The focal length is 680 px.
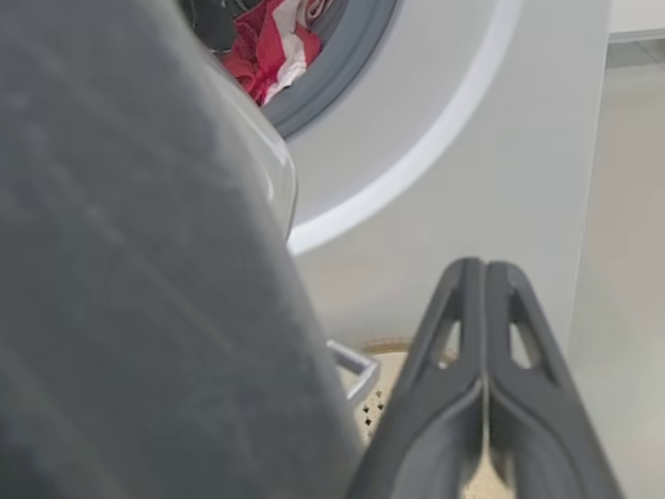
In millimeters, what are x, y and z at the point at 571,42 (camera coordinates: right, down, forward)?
(138, -122, 370)

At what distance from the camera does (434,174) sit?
17.12 inches

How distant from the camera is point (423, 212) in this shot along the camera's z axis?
448 mm

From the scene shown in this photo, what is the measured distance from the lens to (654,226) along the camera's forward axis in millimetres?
816

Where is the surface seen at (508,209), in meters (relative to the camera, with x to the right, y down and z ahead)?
(0.118, -0.027, 0.444)

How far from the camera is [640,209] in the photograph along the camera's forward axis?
2.765ft

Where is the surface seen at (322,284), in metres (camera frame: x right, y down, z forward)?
(-0.005, 0.023, 0.485)

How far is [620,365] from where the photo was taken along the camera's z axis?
0.658 metres

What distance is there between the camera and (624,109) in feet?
3.368

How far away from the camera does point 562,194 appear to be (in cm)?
44.0

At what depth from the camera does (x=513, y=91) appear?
1.299 ft

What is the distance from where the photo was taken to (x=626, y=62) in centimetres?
114.4
